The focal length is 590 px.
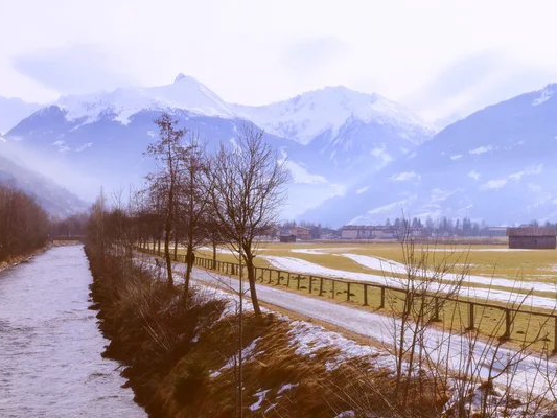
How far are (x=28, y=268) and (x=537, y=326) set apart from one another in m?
70.1

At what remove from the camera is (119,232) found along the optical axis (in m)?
44.6

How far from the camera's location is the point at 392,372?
12407 millimetres

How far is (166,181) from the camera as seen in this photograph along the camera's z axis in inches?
1289

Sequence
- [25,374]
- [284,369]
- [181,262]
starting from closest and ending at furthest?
[284,369], [25,374], [181,262]

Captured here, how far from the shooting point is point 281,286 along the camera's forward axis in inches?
1627

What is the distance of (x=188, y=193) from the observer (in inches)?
1171

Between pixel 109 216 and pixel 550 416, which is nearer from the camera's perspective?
pixel 550 416

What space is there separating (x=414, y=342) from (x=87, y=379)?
17938 mm

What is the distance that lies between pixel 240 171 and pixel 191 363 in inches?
301

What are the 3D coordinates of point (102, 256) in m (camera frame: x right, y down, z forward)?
(-17.32, 4.69, 57.43)

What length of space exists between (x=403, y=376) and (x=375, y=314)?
1362 cm

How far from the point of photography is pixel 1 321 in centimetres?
3485

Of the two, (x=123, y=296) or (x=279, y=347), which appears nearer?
(x=279, y=347)

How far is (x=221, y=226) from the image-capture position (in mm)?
23102

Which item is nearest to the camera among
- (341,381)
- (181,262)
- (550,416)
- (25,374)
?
(550,416)

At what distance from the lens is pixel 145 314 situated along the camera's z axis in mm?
28383

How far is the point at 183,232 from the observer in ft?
105

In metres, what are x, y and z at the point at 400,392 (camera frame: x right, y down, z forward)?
(2.13, 3.19, 10.23)

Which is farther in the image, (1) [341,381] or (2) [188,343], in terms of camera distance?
(2) [188,343]

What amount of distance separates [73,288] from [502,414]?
160ft

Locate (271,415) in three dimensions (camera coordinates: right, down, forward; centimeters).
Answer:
(-18, 506, 1436)

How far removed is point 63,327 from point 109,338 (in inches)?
183
